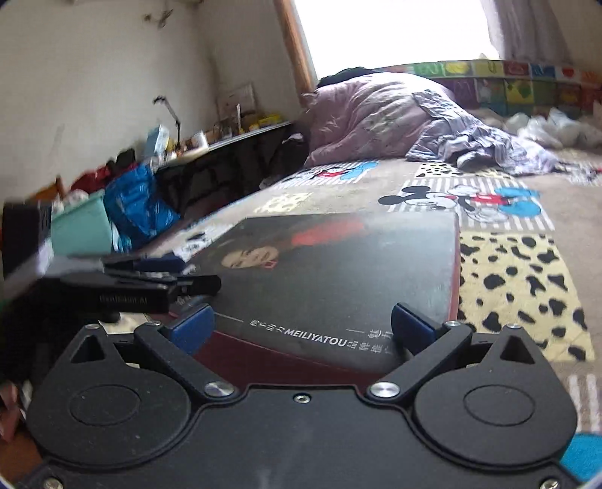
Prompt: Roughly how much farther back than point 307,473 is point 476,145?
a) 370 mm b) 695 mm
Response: b

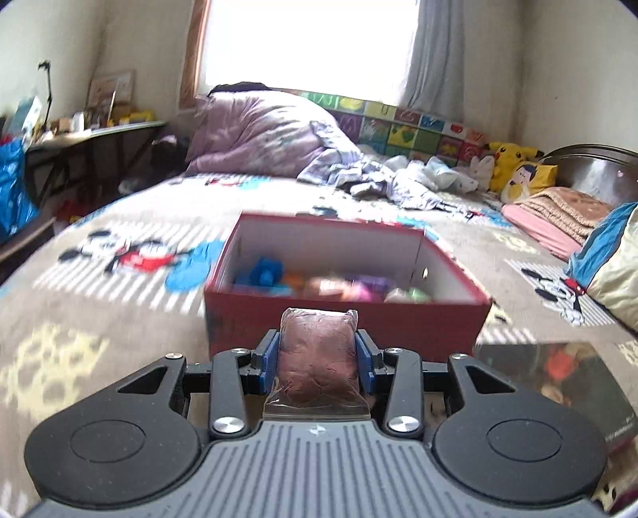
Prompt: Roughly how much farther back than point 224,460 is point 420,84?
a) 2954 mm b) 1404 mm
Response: b

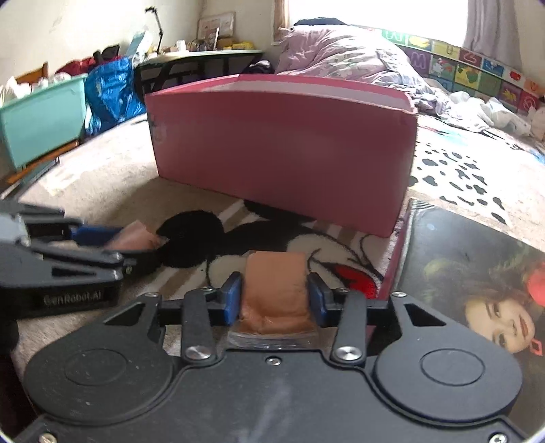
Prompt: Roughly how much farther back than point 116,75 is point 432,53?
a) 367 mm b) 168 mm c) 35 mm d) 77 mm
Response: b

